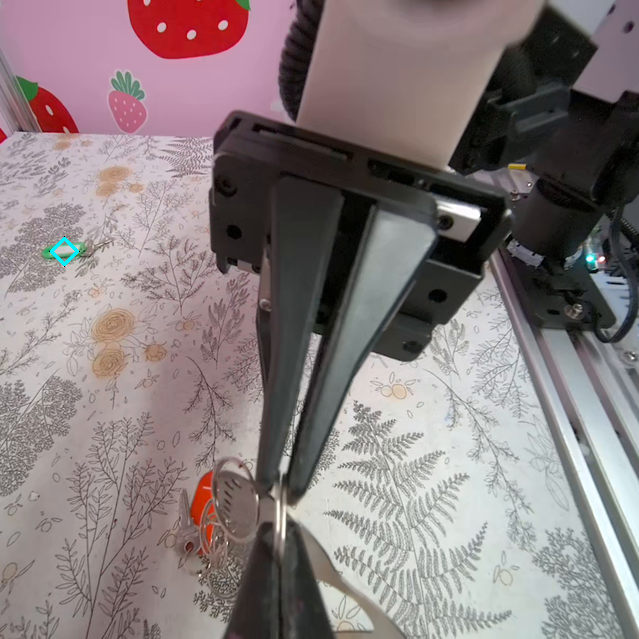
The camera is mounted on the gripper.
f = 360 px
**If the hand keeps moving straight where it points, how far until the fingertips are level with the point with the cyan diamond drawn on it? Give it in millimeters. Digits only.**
341

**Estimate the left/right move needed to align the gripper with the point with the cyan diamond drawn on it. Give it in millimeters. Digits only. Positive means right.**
-238

